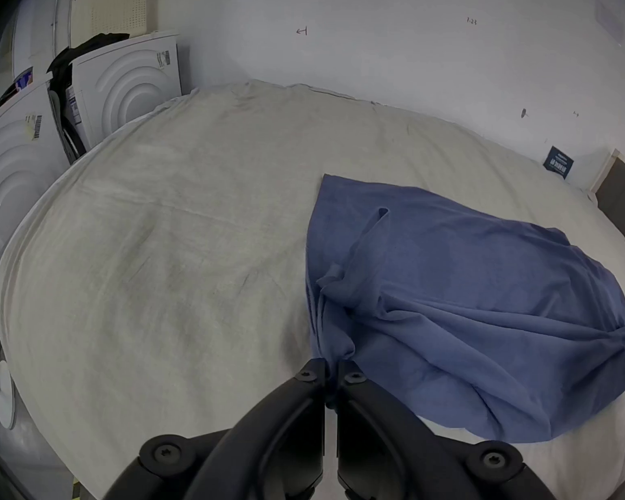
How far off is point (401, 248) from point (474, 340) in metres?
0.12

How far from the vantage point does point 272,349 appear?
0.16 metres

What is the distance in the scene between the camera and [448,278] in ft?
0.69

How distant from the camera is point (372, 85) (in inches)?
30.76

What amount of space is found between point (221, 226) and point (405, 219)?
0.692ft

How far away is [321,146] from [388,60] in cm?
69.9

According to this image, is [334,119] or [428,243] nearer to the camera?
[428,243]

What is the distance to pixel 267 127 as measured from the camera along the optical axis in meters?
0.44

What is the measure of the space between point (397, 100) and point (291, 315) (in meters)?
0.98

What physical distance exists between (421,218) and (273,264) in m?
0.18

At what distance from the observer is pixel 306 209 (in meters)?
0.27

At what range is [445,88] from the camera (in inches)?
26.75

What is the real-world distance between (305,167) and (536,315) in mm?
368

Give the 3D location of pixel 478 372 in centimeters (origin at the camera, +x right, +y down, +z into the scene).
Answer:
(13.3, 10.0, 13.7)

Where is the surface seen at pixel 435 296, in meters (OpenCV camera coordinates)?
(0.116, 0.044, 0.196)

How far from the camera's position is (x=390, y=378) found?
0.15 m

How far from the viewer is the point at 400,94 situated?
2.527ft

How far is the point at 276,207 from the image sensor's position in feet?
0.88

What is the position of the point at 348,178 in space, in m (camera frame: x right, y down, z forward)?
(0.050, -0.102, 0.315)

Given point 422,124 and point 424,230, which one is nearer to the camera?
point 424,230

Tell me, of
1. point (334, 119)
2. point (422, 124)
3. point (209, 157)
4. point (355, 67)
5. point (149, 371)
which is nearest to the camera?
point (149, 371)

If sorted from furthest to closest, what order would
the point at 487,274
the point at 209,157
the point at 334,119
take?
the point at 334,119 > the point at 209,157 > the point at 487,274

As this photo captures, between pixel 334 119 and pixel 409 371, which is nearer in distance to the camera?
pixel 409 371
